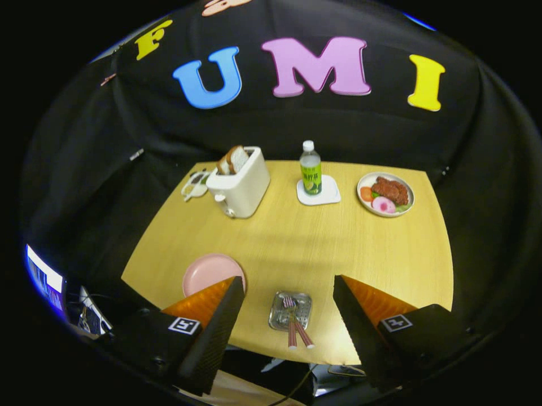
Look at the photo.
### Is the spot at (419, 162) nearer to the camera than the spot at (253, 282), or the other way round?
The spot at (253, 282).

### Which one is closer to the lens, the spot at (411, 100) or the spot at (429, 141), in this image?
That's the spot at (411, 100).

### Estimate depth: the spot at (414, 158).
Looks like 62.4 centimetres.

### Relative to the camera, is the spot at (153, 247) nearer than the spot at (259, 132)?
yes

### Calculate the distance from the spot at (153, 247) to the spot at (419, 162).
It comes to 121.6 centimetres.

